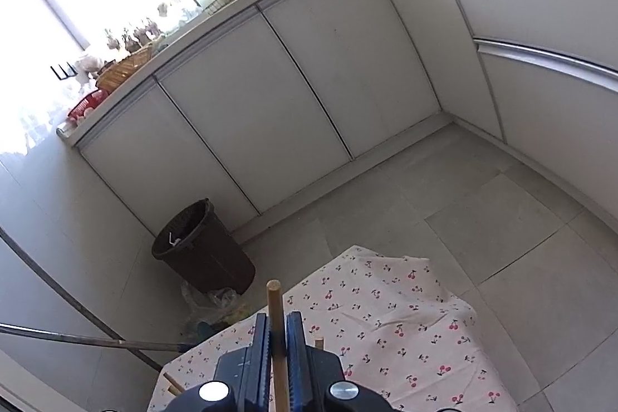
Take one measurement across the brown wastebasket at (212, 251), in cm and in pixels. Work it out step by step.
True size ≈ 21.2 cm
Edges: (179, 274), (232, 238)
Size in pixels = √((232 - 179)² + (274 - 238)²) = 64 px
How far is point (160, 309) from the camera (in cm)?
109.9
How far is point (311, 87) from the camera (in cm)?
105.1
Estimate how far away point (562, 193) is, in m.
0.672
